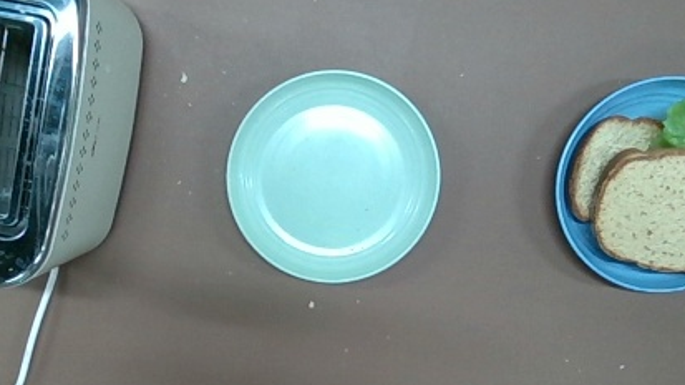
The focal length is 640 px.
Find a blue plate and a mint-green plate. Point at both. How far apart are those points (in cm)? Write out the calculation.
Blue plate: pixel (647, 98), depth ≈ 59.3 cm
Mint-green plate: pixel (334, 156), depth ≈ 61.9 cm
Gap across the image ≈ 29.4 cm
Depth gap = 61.9 − 59.3 = 2.6 cm
Distance = √(gap across the image² + depth gap²) = √(29.4² + 2.6²) = 29.5 cm
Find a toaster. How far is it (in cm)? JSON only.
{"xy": [2, 65], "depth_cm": 48.0}
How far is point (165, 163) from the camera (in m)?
0.637
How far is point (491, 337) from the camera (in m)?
0.641
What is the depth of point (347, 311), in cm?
64.6
